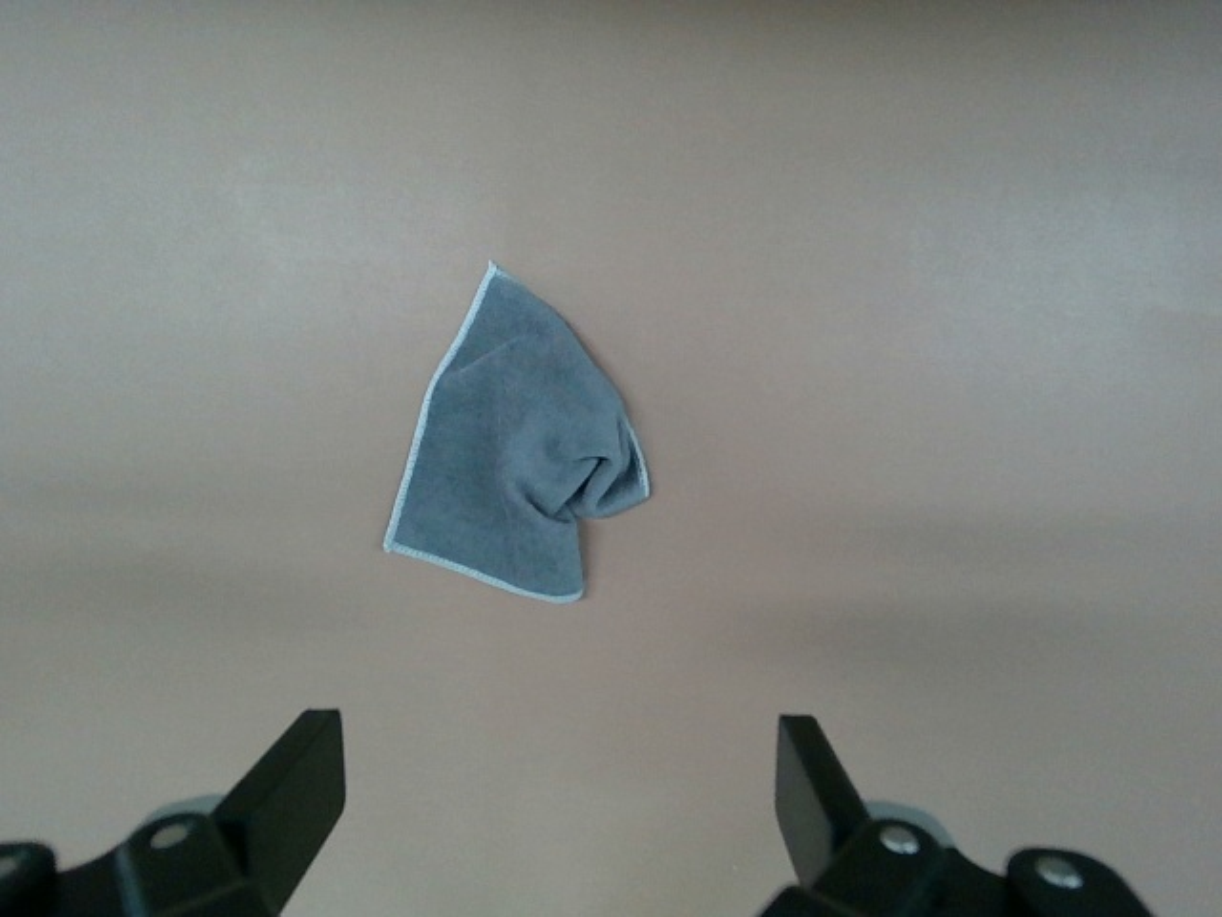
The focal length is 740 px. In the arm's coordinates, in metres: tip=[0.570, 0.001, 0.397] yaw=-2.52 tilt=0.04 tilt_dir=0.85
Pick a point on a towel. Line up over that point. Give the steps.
Towel: pixel (524, 444)
Spot straight below the gripper: (615, 478)
Error right in the picture ≈ -0.062 m
Error up in the picture ≈ 0.028 m
Picture right, in the arm's axes = (cos(yaw), sin(yaw)) = (cos(-2.52), sin(-2.52)) = (-0.813, -0.582)
Picture up, in the arm's axes = (-sin(yaw), cos(yaw)) = (0.582, -0.813)
Move = error right × picture right + error up × picture up = -0.062 × (-0.813, -0.582) + 0.028 × (0.582, -0.813) = (0.067, 0.013) m
Goal = tip + move = (0.570, 0.001) + (0.067, 0.013) = (0.637, 0.014) m
Distance to move = √(0.067² + 0.013²) = 0.068 m
Lined up to begin with (within 0.02 m)? 0.068 ≥ 0.02, so no
